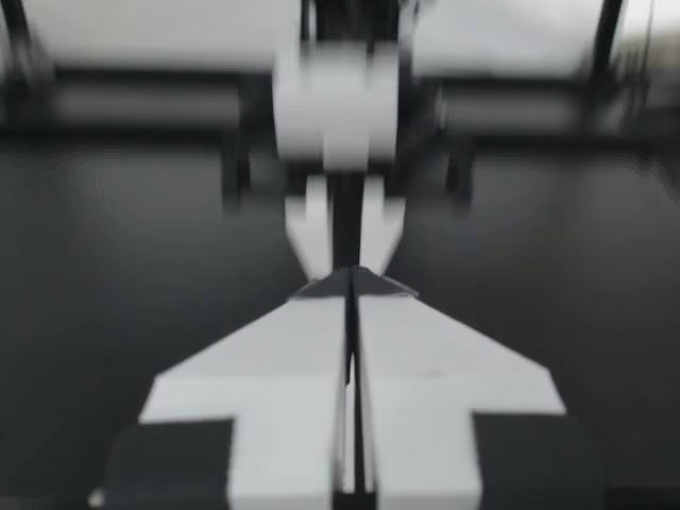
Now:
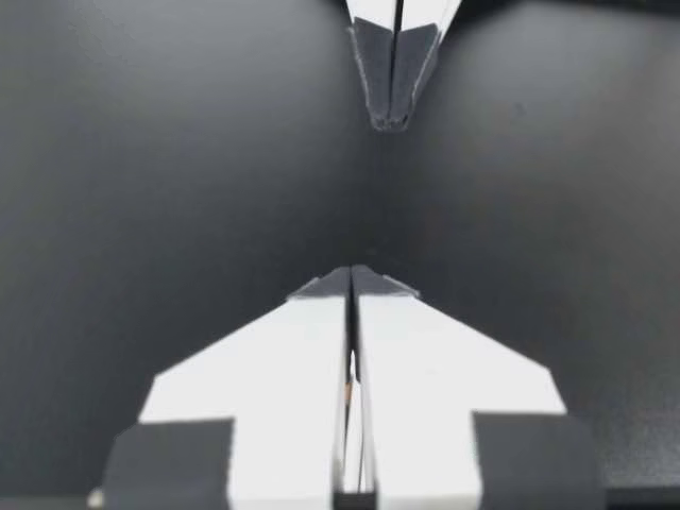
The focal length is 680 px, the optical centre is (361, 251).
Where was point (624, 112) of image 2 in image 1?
[527, 207]
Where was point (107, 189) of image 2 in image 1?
[134, 293]
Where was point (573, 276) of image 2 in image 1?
[497, 322]
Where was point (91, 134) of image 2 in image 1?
[119, 256]
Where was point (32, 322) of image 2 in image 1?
[80, 388]
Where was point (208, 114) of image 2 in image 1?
[208, 235]
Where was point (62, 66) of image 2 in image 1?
[94, 212]
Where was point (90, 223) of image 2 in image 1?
[122, 317]
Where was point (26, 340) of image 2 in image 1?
[75, 401]
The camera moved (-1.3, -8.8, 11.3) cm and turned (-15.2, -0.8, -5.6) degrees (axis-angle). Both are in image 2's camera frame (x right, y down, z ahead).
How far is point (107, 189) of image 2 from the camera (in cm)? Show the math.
Same point in image 1: (134, 293)
Lens distortion: small
With the camera's turn undone = (134, 293) rotated by (15.2, 0.8, 5.6) degrees = (145, 88)
Disparity in y = 88 - 189 = -101 px
Pixels from centre = 88 - 251 = -163 px
Depth = (focal length × move down - pixels from centre × move ahead) / disparity = (680 × (-8.8) - (-163) × 11.3) / (-101) = (-5984 - (-1841.9)) / (-101) = -4142.1 / (-101) = 41.0 cm
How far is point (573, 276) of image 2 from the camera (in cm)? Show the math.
Same point in image 1: (497, 322)
Lens distortion: small
With the camera's turn undone = (497, 322) rotated by (15.2, 0.8, 5.6) degrees = (509, 154)
Disparity in y = 154 - 276 = -122 px
Pixels from centre = 154 - 251 = -97 px
Depth = (focal length × move down - pixels from centre × move ahead) / disparity = (680 × (-8.8) - (-97) × 11.3) / (-122) = (-5984 - (-1096.1)) / (-122) = -4887.9 / (-122) = 40.1 cm
